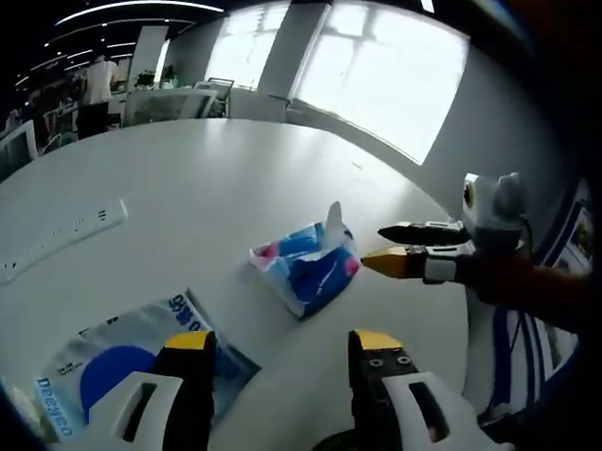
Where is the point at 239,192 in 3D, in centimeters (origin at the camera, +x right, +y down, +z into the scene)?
(-11.0, -6.0, 34.3)

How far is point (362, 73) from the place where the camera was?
1737 millimetres

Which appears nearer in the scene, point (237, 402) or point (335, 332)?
point (237, 402)

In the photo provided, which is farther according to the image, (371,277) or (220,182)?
(220,182)

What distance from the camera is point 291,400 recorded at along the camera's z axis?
13.1 centimetres

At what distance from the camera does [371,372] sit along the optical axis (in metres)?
0.07

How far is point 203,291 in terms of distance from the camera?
190mm

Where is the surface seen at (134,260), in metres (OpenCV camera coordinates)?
(-0.204, 0.040, 0.181)

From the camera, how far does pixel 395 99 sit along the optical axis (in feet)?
5.37

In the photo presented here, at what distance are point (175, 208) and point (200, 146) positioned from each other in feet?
0.90

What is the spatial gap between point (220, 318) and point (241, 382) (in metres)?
0.07

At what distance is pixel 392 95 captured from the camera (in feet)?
5.39

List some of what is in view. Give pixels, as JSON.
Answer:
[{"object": "white power strip", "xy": [55, 234]}, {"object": "blue disc", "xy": [112, 362]}]

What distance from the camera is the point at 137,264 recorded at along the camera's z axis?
0.589ft

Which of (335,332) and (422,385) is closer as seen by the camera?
(422,385)

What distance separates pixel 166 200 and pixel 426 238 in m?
0.39

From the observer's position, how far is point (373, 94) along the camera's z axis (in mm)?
1773

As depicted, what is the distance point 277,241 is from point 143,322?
198 mm
